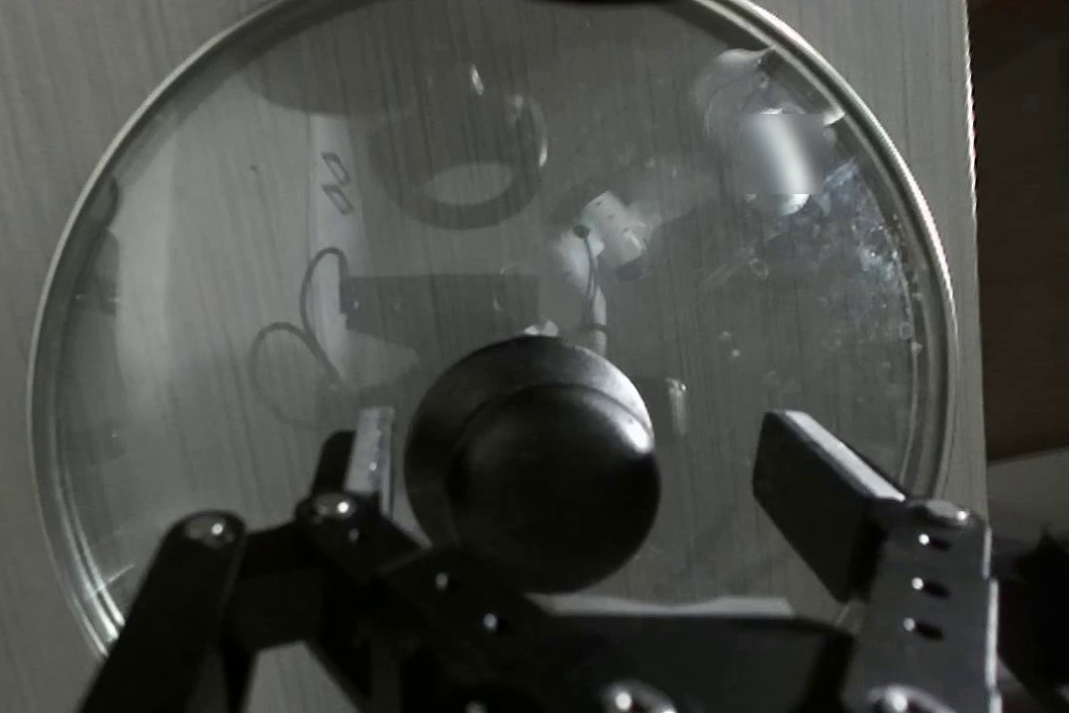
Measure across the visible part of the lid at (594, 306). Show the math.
Real size ≈ 25.4 cm
Opposite edges: (38, 330), (948, 292)
Apparent size = √((948 − 38)² + (330 − 292)²) = 911 px
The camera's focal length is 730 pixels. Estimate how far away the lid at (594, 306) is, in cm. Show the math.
Depth = focal length × real size / apparent size = 730 × 25.4 / 911 = 20.4 cm
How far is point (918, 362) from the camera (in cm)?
21.1
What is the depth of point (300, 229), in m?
0.20
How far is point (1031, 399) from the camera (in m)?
1.20
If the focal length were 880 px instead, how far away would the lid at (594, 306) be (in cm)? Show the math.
Depth = focal length × real size / apparent size = 880 × 25.4 / 911 = 24.5 cm
